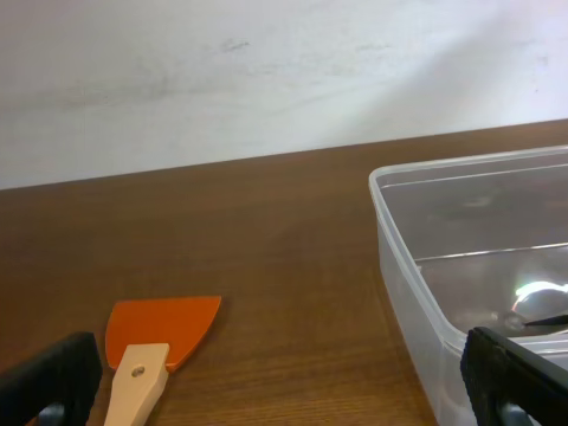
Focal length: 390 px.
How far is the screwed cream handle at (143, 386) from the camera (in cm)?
27.3
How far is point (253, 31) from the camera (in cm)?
53.0
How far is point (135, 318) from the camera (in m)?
0.325
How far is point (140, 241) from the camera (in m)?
0.450
